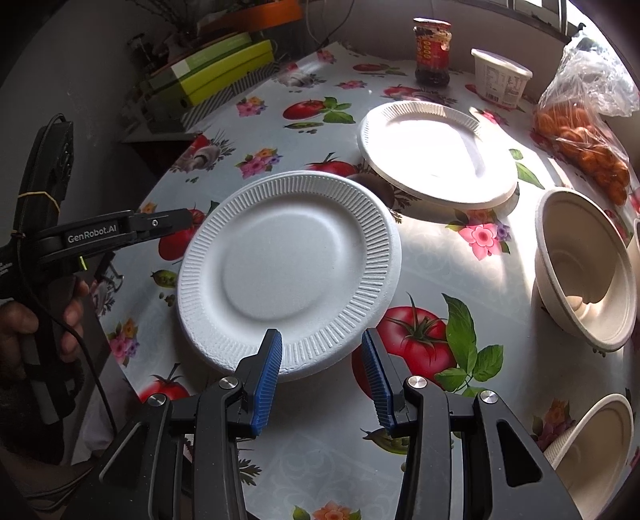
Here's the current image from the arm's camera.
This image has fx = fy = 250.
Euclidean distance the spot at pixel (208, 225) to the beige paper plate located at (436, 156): 9.3 in
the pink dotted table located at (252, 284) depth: Pink dotted table not visible
